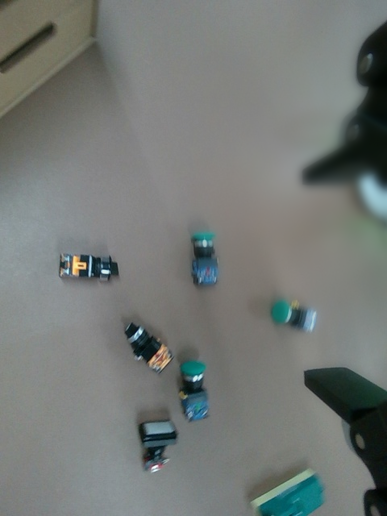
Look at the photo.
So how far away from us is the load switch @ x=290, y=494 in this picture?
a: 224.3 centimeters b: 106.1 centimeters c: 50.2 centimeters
c
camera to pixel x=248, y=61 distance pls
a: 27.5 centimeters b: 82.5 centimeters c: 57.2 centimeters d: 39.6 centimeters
c
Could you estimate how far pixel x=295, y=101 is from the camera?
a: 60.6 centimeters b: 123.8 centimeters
a
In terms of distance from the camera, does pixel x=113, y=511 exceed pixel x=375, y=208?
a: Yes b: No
b
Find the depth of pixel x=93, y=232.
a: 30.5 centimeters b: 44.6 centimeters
b
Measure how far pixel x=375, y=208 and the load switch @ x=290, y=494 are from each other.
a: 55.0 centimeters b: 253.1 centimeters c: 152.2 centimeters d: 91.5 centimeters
a
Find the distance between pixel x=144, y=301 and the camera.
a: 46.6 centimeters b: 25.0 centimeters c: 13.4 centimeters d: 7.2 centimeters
a
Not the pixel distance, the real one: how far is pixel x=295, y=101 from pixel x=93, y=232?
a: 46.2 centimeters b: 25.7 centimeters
a
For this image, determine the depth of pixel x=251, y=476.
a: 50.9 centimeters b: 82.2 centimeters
a
